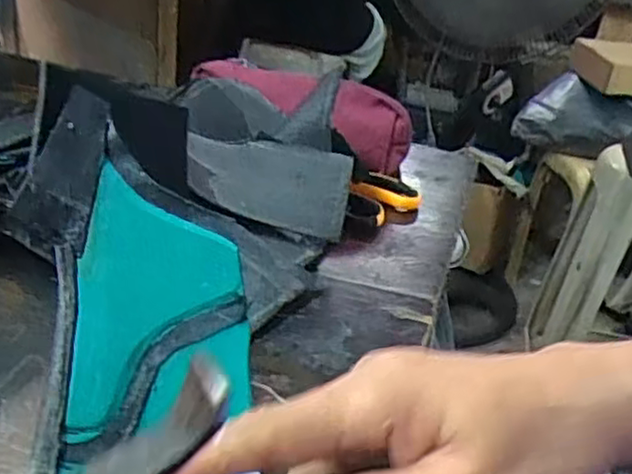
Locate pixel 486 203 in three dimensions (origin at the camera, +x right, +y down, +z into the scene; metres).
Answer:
(0.419, -0.083, 1.718)

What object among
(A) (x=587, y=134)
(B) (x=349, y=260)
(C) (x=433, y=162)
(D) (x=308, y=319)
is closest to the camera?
(D) (x=308, y=319)

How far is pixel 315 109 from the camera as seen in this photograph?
0.569 m

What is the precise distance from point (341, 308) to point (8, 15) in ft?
7.222

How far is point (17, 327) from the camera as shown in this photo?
42.3 cm

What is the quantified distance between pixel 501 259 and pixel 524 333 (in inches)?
9.29

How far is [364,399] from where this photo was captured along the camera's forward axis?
0.215 metres

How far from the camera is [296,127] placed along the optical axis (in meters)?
0.574

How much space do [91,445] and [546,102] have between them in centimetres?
149.1

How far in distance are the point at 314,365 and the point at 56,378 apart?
0.174 m

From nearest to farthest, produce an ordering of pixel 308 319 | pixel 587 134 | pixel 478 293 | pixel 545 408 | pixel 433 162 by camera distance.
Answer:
pixel 545 408
pixel 308 319
pixel 433 162
pixel 587 134
pixel 478 293

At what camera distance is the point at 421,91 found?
2.141 metres

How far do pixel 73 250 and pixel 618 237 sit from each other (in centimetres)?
118.0

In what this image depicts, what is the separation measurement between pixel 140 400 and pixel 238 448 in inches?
3.88

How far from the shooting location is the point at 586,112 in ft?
5.120

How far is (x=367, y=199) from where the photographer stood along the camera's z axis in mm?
605

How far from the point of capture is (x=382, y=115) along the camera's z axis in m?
0.668

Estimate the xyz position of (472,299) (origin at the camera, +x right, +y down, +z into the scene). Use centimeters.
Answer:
(38.7, 15.6, 173.6)

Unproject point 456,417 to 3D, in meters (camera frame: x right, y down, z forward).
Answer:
(0.042, 0.054, 0.208)

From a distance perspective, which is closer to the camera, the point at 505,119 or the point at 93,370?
the point at 93,370

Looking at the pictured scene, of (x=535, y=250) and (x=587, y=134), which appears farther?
(x=535, y=250)

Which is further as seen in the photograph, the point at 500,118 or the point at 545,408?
the point at 500,118

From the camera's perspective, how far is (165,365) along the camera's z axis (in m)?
0.296
